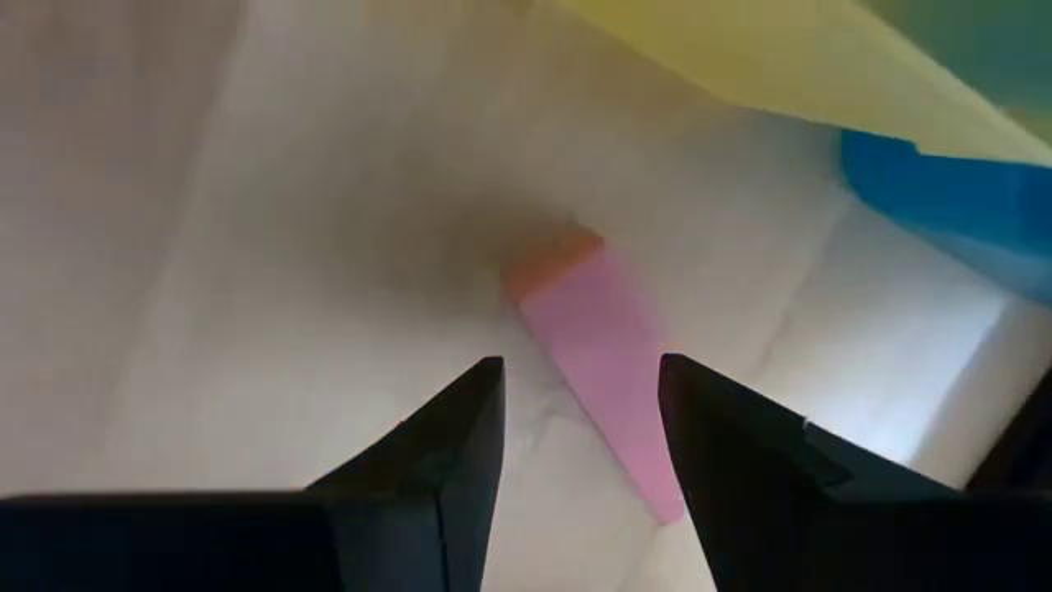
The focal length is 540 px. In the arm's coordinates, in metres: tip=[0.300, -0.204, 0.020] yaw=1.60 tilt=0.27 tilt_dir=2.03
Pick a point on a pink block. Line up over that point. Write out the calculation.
Pink block: at (585, 313)
Going straight down, the gripper lands at: (561, 369)
Gap right in the picture ≈ 0.005 m
Gap up in the picture ≈ 0.013 m
Picture right, in the arm's axes = (cos(yaw), sin(yaw)) = (cos(1.60), sin(1.60)) = (-0.029, 1.000)
Picture up, in the arm's axes = (-sin(yaw), cos(yaw)) = (-1.000, -0.029)
Move = gap right × picture right + gap up × picture up = 0.005 × (-0.029, 1.000) + 0.013 × (-1.000, -0.029) = (-0.013, 0.005) m
New position = tip + move = (0.300, -0.204) + (-0.013, 0.005) = (0.287, -0.199) m
Length of the move = √((-0.013)² + 0.005²) = 0.014 m
Already lined up (within 0.02 m)? 0.014 < 0.02, so yes
